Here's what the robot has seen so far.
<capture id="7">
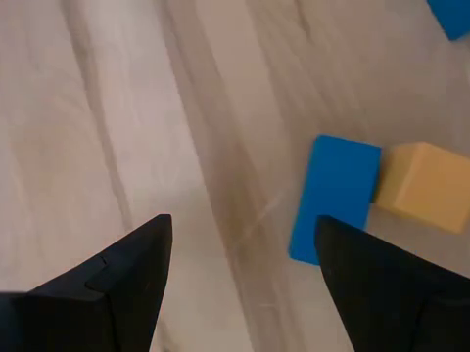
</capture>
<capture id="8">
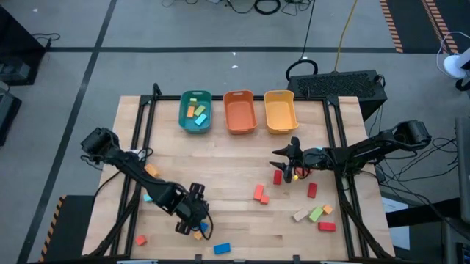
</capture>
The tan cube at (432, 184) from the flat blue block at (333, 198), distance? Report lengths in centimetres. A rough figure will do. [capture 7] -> ~4 cm
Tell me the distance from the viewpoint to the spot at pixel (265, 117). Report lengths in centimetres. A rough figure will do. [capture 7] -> It's roughly 16 cm from the lens.
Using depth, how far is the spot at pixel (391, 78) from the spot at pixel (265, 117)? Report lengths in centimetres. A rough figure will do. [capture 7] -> About 7 cm, straight-line.
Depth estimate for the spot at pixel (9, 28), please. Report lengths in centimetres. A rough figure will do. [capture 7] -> The camera is 16 cm from the spot at pixel (9, 28).
